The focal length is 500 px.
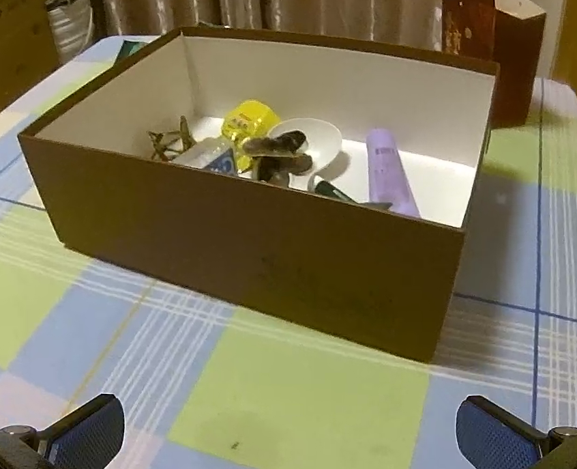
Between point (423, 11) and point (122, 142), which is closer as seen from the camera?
point (122, 142)

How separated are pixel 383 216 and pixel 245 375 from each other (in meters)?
0.142

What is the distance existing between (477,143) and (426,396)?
0.265 m

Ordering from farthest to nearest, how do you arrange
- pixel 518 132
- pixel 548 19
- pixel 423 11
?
pixel 423 11
pixel 548 19
pixel 518 132

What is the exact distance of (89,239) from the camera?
40.4 centimetres

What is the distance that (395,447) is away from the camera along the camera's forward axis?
0.281m

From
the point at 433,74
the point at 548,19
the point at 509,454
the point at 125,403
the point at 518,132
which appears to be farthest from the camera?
the point at 548,19

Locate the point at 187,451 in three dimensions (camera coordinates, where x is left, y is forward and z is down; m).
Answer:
(0.061, 0.283, 0.129)

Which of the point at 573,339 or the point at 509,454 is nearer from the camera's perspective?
the point at 509,454

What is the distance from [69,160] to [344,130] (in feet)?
0.928

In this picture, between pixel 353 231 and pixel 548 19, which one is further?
pixel 548 19

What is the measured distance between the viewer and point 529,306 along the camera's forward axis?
0.357 metres

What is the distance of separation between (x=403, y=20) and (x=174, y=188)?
1.362 meters

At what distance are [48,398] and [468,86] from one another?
1.407 ft

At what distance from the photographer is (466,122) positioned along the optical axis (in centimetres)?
45.4

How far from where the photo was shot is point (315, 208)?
0.277 meters

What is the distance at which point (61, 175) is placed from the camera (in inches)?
14.34

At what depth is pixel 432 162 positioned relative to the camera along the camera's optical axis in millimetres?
493

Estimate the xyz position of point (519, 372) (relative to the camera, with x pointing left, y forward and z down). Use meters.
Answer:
(-0.157, 0.313, 0.091)

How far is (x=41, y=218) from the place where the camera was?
1.543 ft

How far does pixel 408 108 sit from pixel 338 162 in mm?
88

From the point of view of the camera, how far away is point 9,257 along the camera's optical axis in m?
0.428

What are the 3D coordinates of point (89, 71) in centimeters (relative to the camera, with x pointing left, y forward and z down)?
(31.2, 73.8, -26.2)
